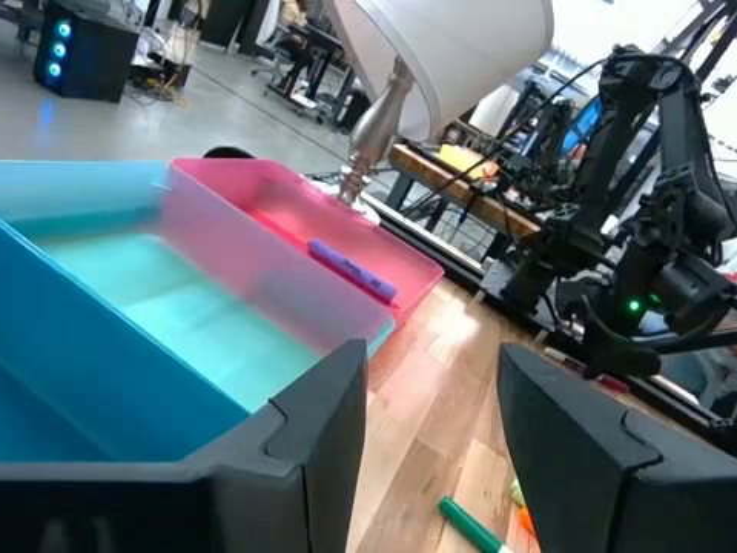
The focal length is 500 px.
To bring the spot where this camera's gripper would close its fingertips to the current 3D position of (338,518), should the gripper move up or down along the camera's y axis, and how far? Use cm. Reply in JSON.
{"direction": "down", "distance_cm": 1.7}

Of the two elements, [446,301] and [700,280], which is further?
[446,301]

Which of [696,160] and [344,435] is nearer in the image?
[344,435]

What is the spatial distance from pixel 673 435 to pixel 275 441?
0.053 m

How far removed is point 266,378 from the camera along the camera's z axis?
1.203 ft

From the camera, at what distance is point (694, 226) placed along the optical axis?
1.740 ft

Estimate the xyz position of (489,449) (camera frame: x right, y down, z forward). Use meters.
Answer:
(0.103, 0.147, 0.417)

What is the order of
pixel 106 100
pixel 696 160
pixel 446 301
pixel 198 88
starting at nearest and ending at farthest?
pixel 696 160
pixel 446 301
pixel 106 100
pixel 198 88

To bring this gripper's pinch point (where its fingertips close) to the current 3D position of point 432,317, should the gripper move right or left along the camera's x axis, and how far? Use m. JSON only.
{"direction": "right", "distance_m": 0.062}

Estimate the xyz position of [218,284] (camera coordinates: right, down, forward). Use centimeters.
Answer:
(-12.9, 0.8, 44.1)

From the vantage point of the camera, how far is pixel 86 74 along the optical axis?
3.136 meters

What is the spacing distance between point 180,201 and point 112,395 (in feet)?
0.768

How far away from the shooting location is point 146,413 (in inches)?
9.78

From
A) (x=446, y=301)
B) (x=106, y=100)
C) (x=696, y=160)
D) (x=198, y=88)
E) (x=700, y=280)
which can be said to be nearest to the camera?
(x=700, y=280)

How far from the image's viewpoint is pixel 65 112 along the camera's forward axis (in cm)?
292.1

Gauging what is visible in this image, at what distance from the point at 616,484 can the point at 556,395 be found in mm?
19

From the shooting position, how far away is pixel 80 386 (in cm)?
26.1

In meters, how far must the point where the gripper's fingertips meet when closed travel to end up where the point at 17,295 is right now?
0.252

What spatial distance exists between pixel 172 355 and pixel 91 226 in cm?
23.2

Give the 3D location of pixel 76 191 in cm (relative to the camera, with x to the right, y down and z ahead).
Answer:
(-21.6, -6.3, 38.0)

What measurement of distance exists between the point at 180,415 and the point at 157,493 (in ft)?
0.737

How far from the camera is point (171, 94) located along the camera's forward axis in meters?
4.080

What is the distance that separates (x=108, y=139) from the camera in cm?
286.7

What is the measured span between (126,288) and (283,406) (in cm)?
35.2

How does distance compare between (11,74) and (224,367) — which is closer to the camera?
(224,367)

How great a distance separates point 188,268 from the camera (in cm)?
44.4

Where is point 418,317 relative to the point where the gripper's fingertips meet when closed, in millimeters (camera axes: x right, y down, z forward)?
(43, 28, 477)
